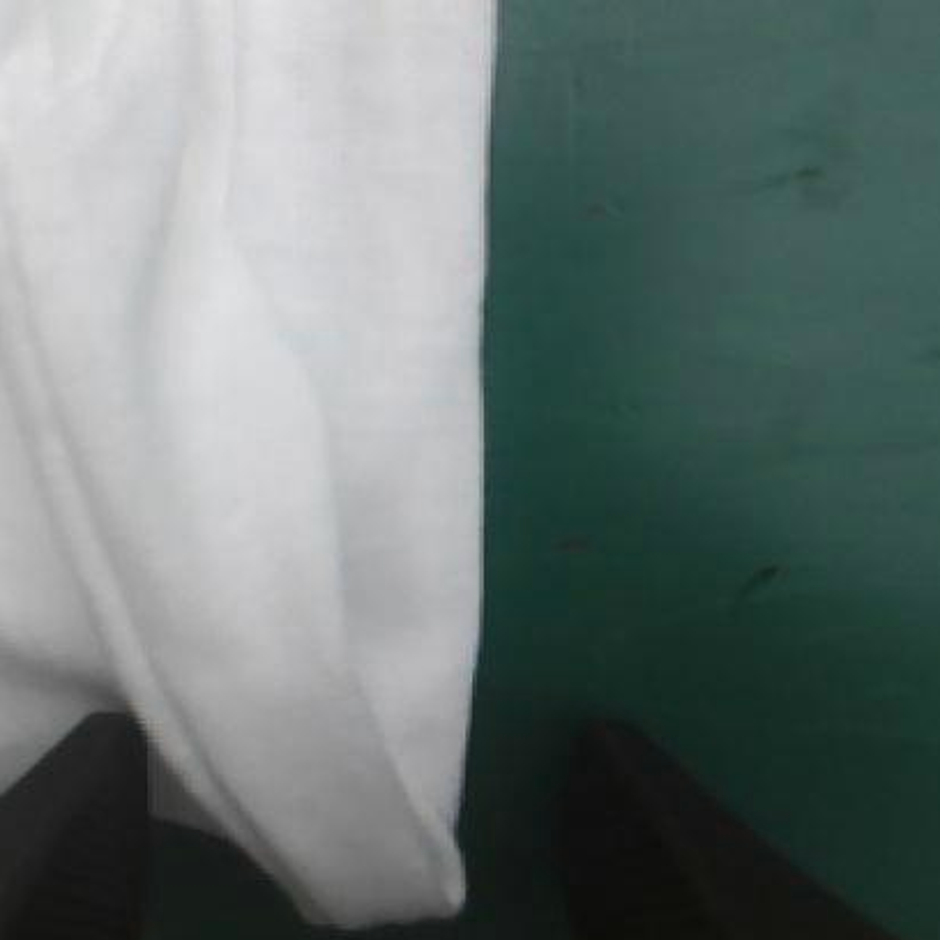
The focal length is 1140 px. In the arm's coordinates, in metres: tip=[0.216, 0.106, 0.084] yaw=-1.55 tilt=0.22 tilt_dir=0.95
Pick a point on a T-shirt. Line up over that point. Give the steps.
T-shirt: at (372, 853)
Where the gripper would land: (357, 798)
Gap right in the image ≈ 0.003 m
Gap up in the image ≈ -0.003 m
Image right, in the arm's axes = (cos(yaw), sin(yaw)) = (cos(-1.55), sin(-1.55)) = (0.021, -1.000)
Image up, in the arm's axes = (-sin(yaw), cos(yaw)) = (1.000, 0.021)
Move = gap right × image right + gap up × image up = 0.003 × (0.021, -1.000) + (-0.003) × (1.000, 0.021) = (-0.003, -0.003) m
Target = tip + move = (0.216, 0.106) + (-0.003, -0.003) = (0.213, 0.103) m
Distance to move = √((-0.003)² + (-0.003)²) = 0.004 m
Lined up before the move (within 0.02 m)? 0.004 < 0.02, so yes
